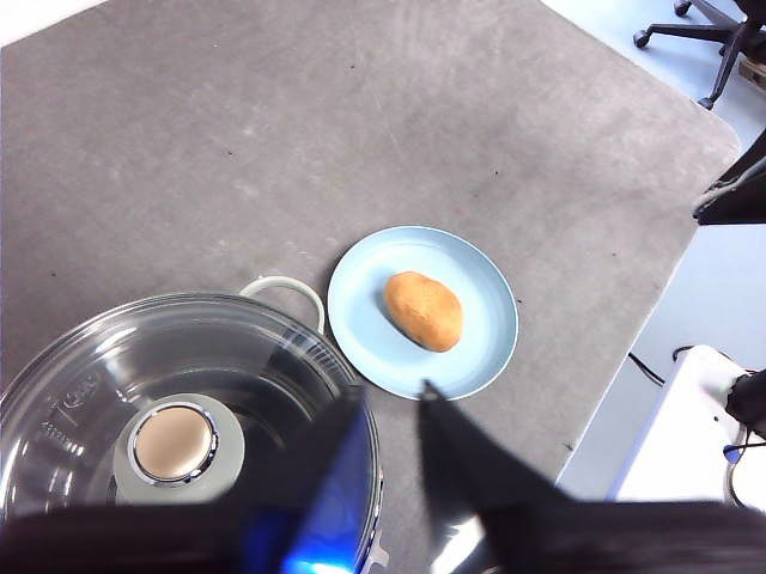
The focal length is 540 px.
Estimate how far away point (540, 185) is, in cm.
69.2
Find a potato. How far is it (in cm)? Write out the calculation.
Pixel: (424, 307)
Endpoints: (392, 276), (457, 341)
Size in pixels = √((457 - 392)² + (341 - 276)²) = 92 px
Real size ≈ 9.2 cm
Depth = focal length × real size / size in pixels = 540 × 9.2 / 92 = 54.0 cm
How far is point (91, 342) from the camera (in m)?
0.37
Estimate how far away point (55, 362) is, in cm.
35.4
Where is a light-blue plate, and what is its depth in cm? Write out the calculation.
Pixel: (376, 347)
Endpoints: (329, 312), (516, 312)
Size in pixels = 516 - 329 = 187 px
Real size ≈ 19.7 cm
Depth = focal length × real size / size in pixels = 540 × 19.7 / 187 = 56.9 cm
